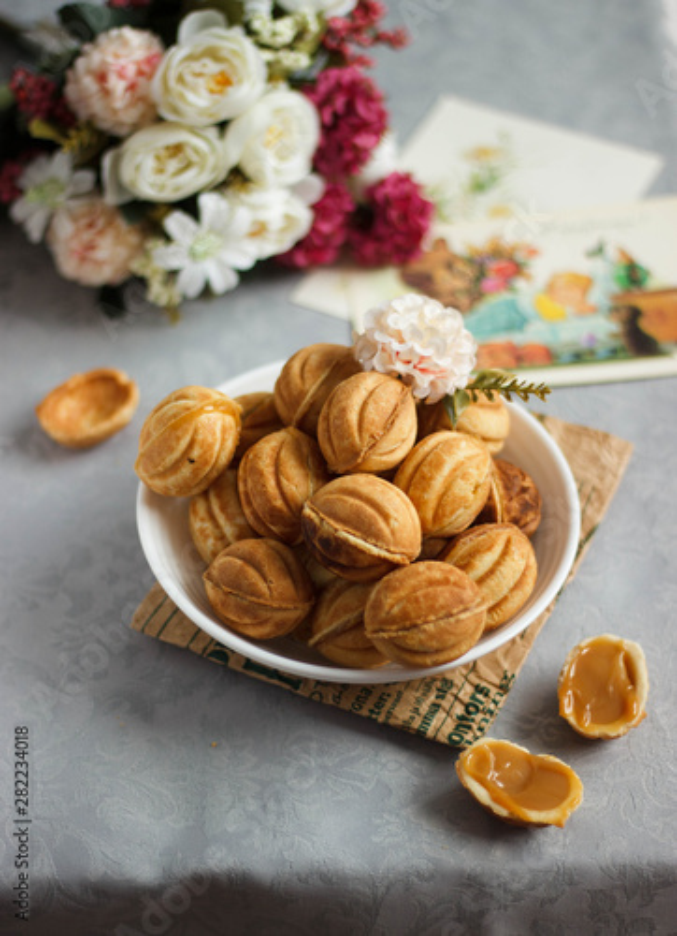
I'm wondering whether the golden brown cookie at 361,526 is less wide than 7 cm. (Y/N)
Y
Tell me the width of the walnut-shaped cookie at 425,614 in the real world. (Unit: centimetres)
approx. 3.8 cm
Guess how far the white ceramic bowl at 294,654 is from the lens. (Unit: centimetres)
approx. 45.6 cm
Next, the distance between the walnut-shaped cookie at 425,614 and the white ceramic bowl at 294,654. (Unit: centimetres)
approx. 6.2 cm
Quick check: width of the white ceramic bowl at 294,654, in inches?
approx. 5.9 in
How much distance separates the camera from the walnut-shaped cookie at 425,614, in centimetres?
approx. 41.5 cm
